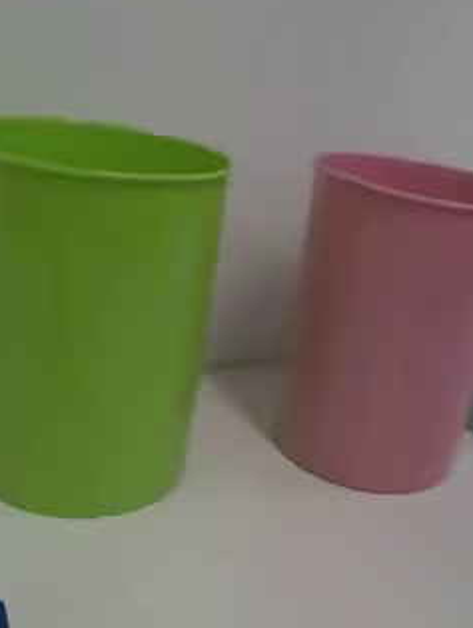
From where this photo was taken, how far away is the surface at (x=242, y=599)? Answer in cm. 44.6
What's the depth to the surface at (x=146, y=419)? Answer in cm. 49.5
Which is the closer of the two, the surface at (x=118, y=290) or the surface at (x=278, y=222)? surface at (x=118, y=290)
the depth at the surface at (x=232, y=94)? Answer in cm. 64.1
